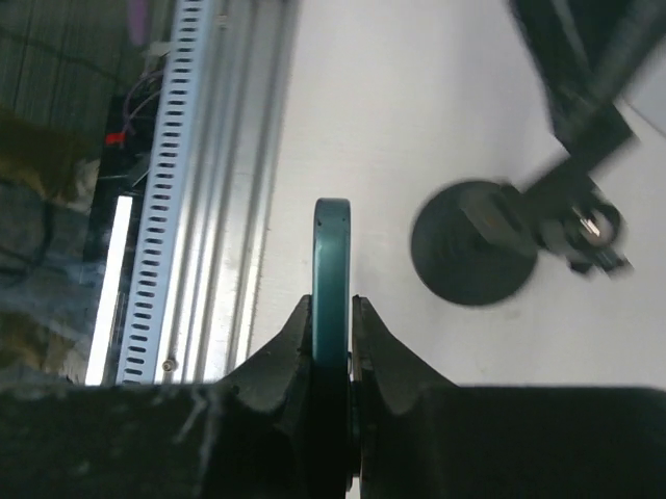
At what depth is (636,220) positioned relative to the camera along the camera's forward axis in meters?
0.386

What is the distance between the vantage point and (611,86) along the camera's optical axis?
7.07 inches

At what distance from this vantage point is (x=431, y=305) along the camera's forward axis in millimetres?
404

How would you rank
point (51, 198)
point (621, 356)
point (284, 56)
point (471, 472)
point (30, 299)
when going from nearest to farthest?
point (471, 472) < point (621, 356) < point (284, 56) < point (51, 198) < point (30, 299)

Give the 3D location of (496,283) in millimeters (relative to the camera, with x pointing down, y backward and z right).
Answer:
(30, -390, 144)

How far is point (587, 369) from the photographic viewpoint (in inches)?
15.02

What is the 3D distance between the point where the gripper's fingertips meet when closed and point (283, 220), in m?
0.289

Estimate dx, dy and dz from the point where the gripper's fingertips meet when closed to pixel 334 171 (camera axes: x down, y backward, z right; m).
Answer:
(-0.094, -0.278, 0.000)

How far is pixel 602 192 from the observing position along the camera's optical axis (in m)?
0.392

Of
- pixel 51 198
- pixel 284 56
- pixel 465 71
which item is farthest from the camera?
pixel 51 198

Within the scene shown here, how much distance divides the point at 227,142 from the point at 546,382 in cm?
37.2

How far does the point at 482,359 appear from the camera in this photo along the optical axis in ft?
1.293

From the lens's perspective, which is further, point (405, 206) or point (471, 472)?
point (405, 206)

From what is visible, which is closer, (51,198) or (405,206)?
(405,206)

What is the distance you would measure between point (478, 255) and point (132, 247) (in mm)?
335

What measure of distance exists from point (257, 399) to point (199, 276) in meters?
0.391

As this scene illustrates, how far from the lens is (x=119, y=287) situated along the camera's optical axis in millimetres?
452

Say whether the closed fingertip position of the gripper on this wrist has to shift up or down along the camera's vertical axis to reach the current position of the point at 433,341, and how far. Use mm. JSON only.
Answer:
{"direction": "down", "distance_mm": 64}

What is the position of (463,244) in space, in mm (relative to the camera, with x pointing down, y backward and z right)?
(-4, -396, 116)

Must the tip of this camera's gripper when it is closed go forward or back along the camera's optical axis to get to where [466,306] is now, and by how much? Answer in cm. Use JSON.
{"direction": "forward", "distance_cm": 24.8}

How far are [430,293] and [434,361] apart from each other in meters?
0.061

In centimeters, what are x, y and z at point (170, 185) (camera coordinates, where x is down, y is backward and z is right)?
(-6.4, -45.4, -16.3)

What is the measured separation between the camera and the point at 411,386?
76 mm

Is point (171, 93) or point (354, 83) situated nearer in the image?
point (354, 83)

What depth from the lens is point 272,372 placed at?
0.084 metres

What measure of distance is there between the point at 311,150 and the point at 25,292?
3.789 feet

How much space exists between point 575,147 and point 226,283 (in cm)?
32.9
